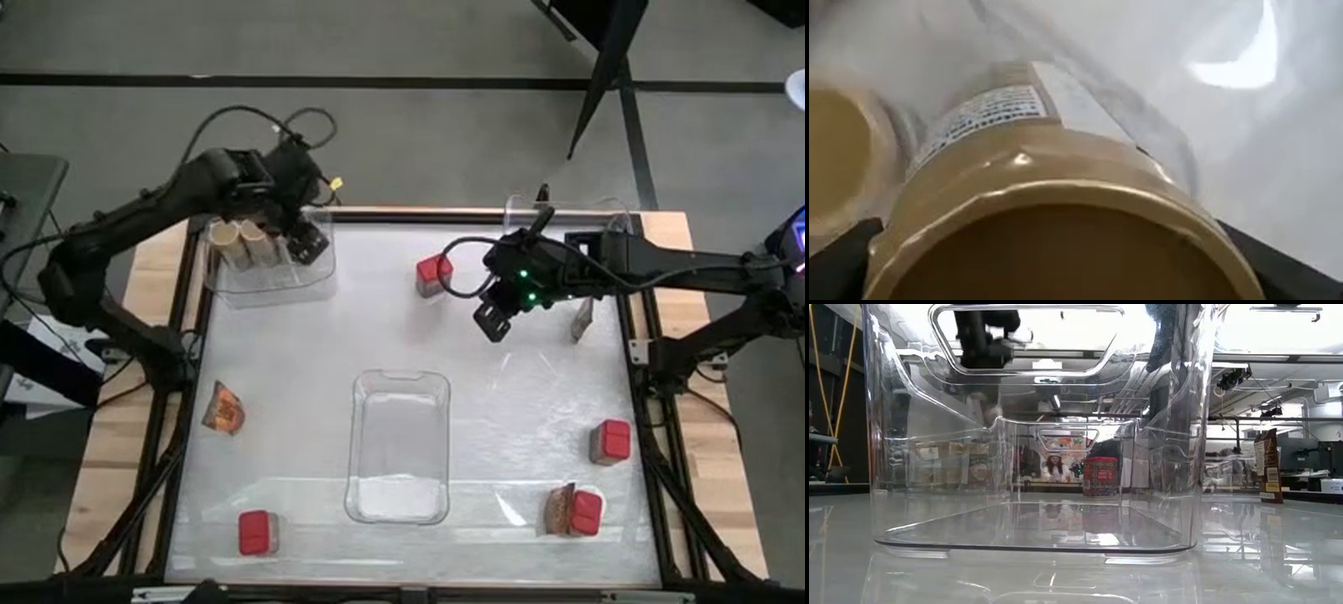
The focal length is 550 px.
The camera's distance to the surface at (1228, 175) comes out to 0.319m.
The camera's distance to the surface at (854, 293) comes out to 0.075m.
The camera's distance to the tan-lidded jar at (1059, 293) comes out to 0.083m.
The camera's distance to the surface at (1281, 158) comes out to 0.321m.
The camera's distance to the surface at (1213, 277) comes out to 0.083m.
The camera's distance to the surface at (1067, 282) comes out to 0.083m.
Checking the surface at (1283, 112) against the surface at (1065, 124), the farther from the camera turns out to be the surface at (1283, 112).
